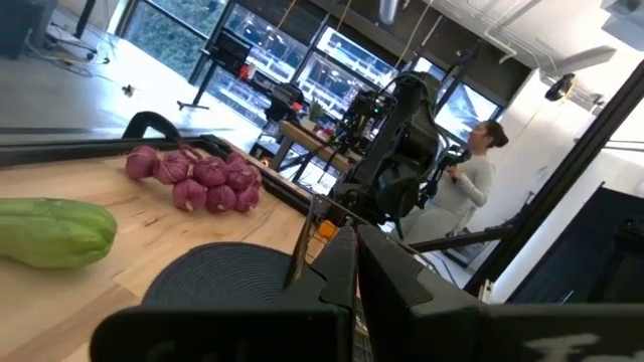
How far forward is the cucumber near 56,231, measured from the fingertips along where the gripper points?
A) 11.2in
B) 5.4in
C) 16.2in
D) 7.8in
B
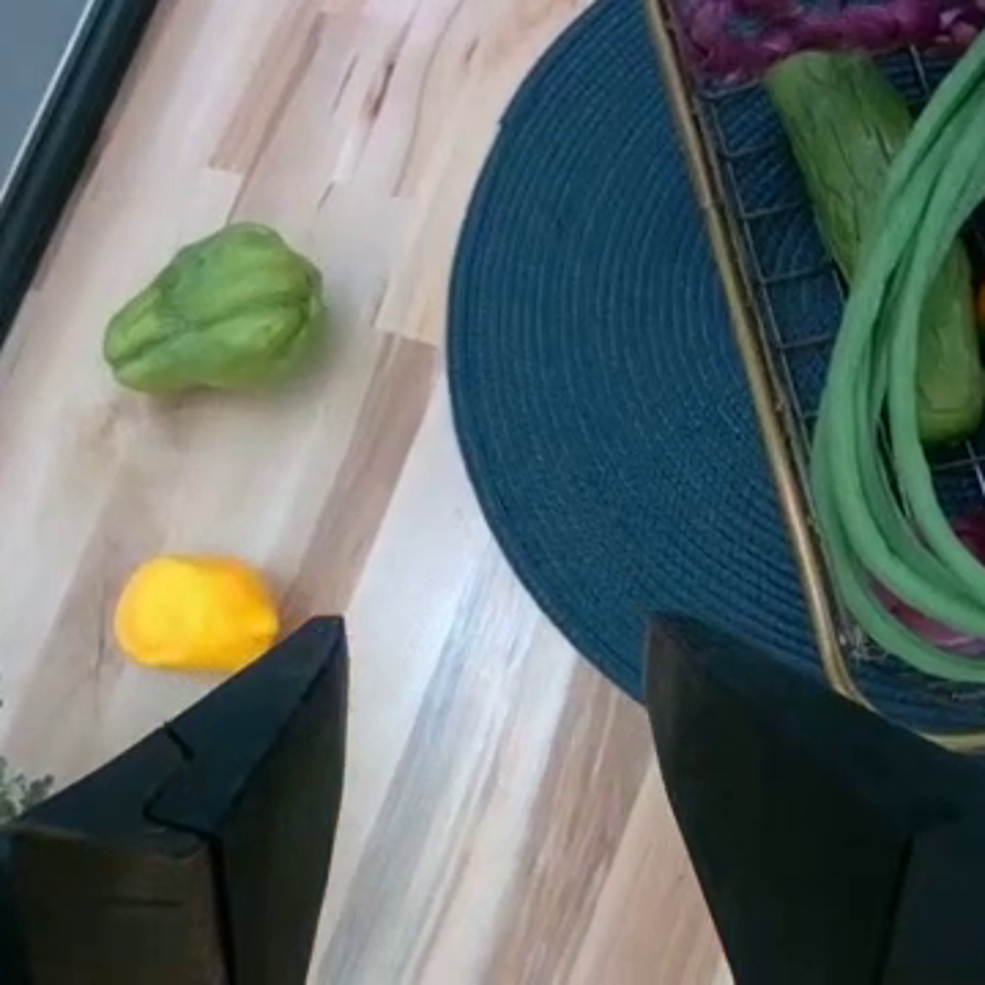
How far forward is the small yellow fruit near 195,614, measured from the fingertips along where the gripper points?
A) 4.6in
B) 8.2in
B
